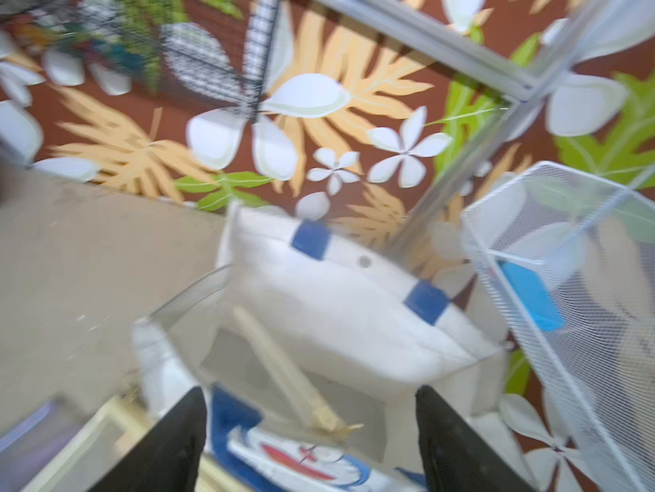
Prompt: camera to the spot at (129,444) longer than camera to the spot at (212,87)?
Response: no

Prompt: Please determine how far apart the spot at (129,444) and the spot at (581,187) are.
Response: 53.9 centimetres

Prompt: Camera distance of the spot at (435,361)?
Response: 32.4 centimetres

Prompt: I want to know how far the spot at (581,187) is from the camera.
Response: 30.8 centimetres

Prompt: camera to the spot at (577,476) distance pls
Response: 30.3 centimetres

